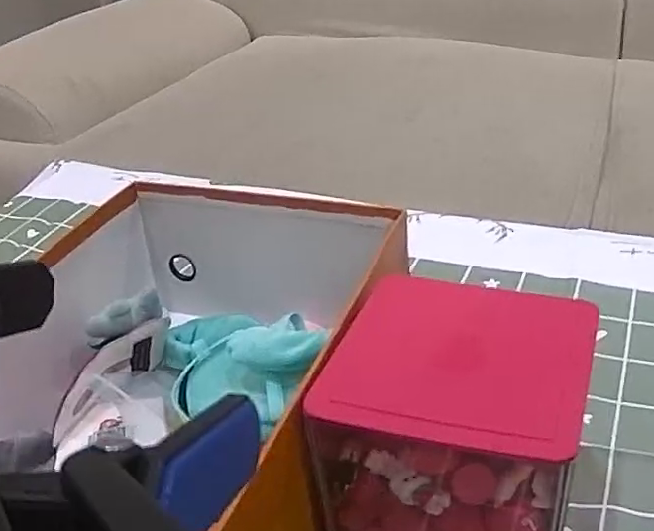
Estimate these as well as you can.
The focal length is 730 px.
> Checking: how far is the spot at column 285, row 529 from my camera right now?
32.1 centimetres
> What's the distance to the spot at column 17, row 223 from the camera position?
76.9 centimetres
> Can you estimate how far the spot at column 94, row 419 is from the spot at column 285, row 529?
19.0 centimetres
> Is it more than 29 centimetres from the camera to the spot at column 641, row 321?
yep
